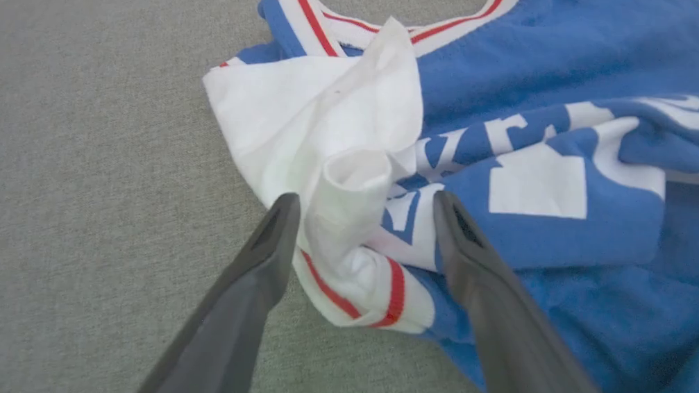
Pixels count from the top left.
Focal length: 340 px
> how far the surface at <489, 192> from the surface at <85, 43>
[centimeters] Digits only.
27.8
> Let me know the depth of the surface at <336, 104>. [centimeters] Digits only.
12.8
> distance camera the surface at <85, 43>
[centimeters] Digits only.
22.5
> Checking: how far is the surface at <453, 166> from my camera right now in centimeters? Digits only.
12.2
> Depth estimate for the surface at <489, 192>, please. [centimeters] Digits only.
10.4
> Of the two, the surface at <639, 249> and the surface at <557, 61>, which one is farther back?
surface at <557, 61>
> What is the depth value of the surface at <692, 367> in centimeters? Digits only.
9.5
